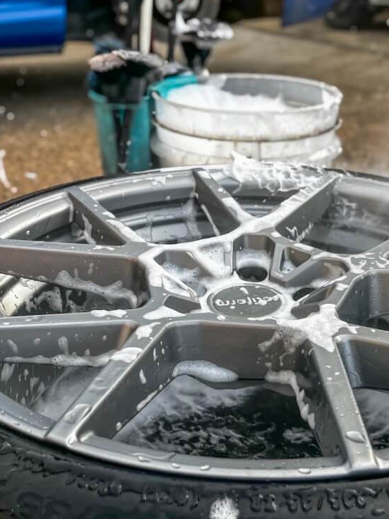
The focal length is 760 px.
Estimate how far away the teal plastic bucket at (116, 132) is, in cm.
245.7
